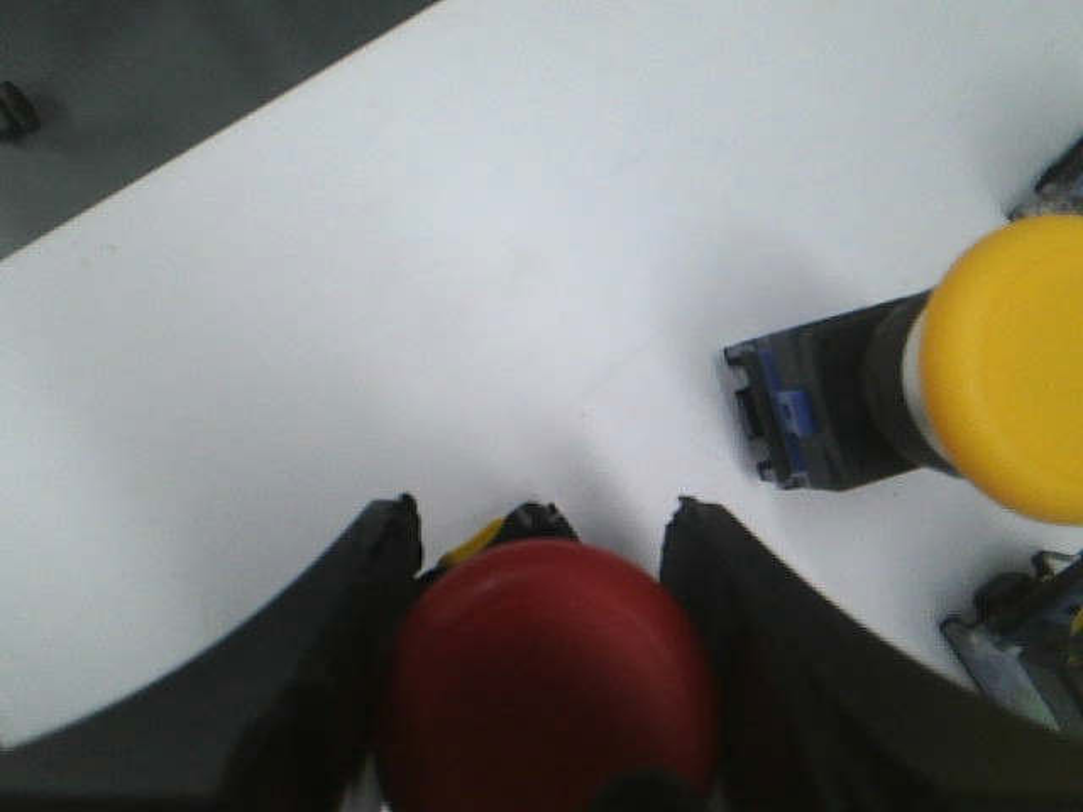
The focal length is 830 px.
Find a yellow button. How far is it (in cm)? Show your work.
Location: (1002, 334)
Edge pixels: (1000, 229), (1000, 501)
Span in the image = 501 - 229 = 272 px
True span ≈ 3.3 cm
Depth = focal length * true span / span in the image = 830 * 3.3 / 272 = 10.1 cm
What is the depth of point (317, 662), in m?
0.081
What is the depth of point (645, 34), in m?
0.177
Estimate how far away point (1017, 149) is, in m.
0.185
